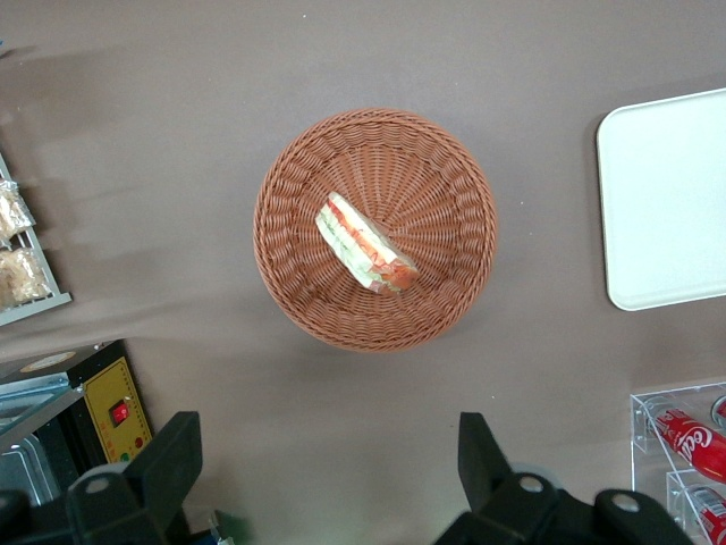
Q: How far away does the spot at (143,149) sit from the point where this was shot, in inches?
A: Approximately 22.2 in.
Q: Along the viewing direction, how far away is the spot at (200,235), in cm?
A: Approximately 58.6 cm.
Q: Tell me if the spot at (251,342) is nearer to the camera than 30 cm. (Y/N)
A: N.
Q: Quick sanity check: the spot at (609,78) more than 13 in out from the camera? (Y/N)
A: Y.
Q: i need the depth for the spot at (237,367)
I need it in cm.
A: Approximately 62.2 cm.
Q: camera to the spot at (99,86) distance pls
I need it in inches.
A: Approximately 21.7 in.
